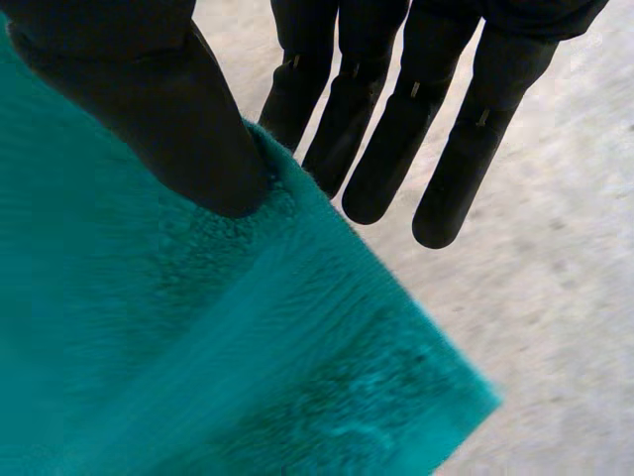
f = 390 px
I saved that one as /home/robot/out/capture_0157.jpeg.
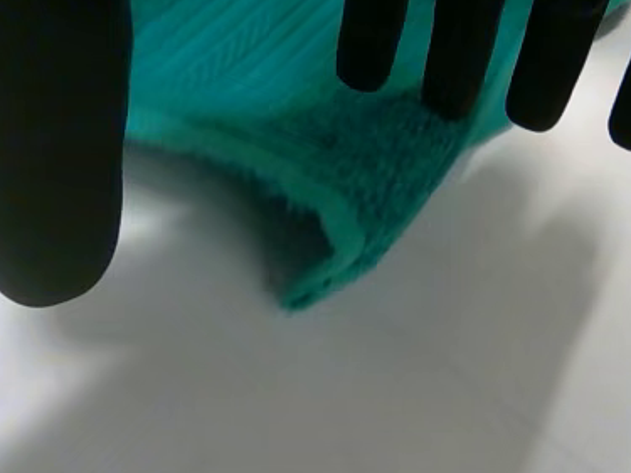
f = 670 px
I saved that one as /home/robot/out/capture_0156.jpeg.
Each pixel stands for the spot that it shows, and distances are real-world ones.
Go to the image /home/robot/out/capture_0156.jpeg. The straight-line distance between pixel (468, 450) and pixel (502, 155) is 9.2 cm.
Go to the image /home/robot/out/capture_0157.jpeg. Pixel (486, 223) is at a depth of 52.4 cm.
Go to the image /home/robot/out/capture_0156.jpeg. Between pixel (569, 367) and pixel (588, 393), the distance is 0.7 cm.
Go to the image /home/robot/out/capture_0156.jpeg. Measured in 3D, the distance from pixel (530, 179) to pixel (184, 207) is 10.0 cm.
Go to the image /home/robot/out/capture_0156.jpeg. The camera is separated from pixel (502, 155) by 19.5 cm.
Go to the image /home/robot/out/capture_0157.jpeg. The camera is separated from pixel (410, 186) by 54.0 cm.
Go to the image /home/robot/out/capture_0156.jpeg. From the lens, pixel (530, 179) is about 19.3 cm away.
